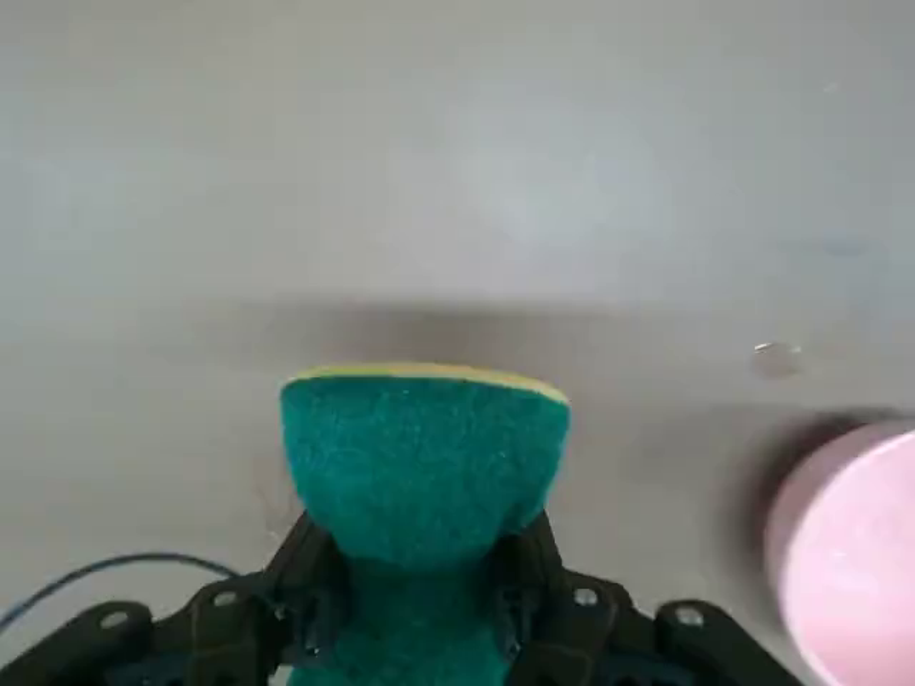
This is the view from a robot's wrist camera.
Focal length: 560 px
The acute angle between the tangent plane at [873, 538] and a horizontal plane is 0°.
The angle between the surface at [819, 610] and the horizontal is 22°.
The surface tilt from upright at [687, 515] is 90°.
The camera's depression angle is 81°.
